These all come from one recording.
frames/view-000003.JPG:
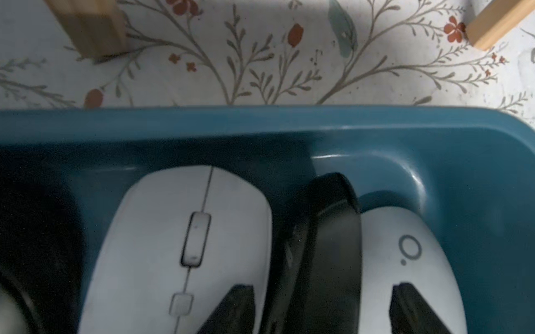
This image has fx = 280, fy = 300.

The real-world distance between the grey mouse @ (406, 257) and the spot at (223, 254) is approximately 7 cm.
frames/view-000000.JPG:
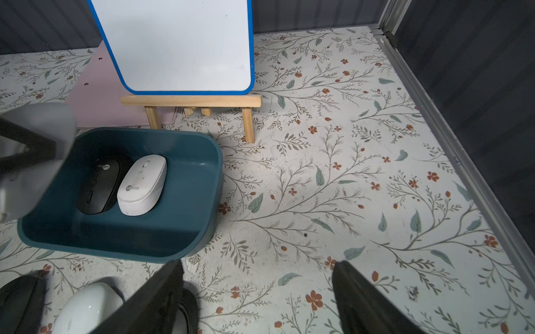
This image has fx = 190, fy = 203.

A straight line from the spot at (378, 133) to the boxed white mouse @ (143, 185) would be 41 cm long.
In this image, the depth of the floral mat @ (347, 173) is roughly 31 cm.
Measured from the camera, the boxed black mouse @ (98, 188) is 28 cm away.
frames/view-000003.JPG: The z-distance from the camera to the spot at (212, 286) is 10 cm.
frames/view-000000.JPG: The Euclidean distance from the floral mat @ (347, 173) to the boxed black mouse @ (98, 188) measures 39 cm.
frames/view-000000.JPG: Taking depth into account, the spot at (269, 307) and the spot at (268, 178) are 16 cm apart.
